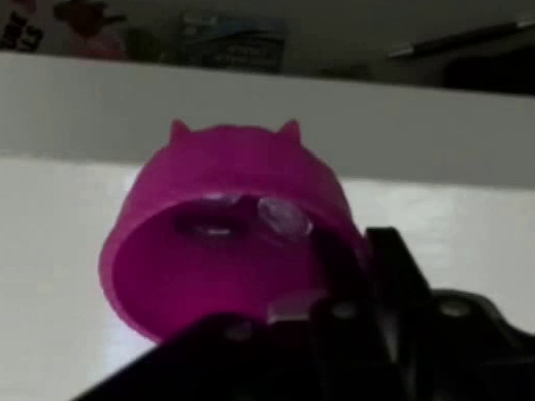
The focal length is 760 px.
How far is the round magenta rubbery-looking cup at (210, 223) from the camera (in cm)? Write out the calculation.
Physical size ≈ 5.2 cm
Endpoints: (103, 244), (345, 198)
Size in pixels = √((345 - 103)² + (244 - 198)²) = 246 px
Distance = focal length × physical size / size in pixels = 760 × 5.2 / 246 = 16.1 cm
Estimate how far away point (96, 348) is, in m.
0.301
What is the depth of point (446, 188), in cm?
25.7
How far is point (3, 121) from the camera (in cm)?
25.3
